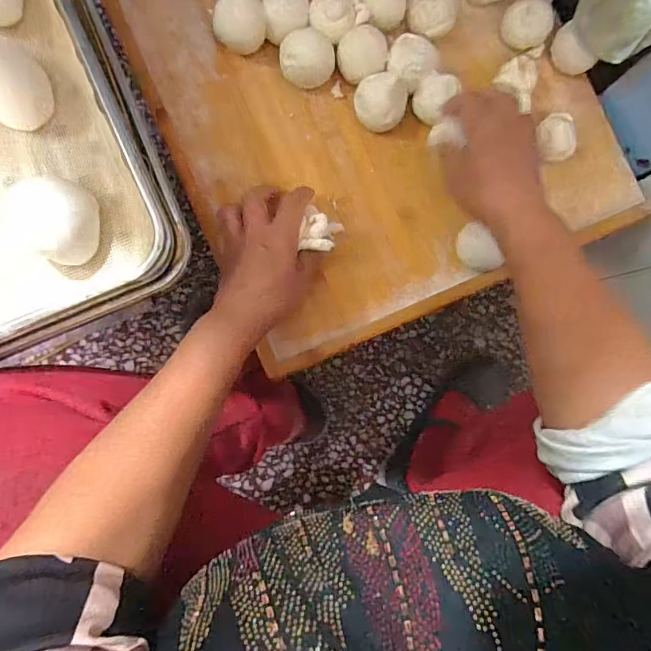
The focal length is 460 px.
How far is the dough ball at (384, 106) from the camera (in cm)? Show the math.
Edge pixels: (382, 71), (382, 133)
Actual size ≈ 6.0 cm
Size in the image = 133 − 71 = 62 px
Distance from the camera = focal length × actual size / size in the image = 460 × 6.0 / 62 = 44.5 cm
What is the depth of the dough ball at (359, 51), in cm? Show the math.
Edge pixels: (356, 25), (356, 85)
Actual size ≈ 5.8 cm
Size in the image = 85 − 25 = 60 px
Distance from the camera = focal length × actual size / size in the image = 460 × 5.8 / 60 = 44.5 cm
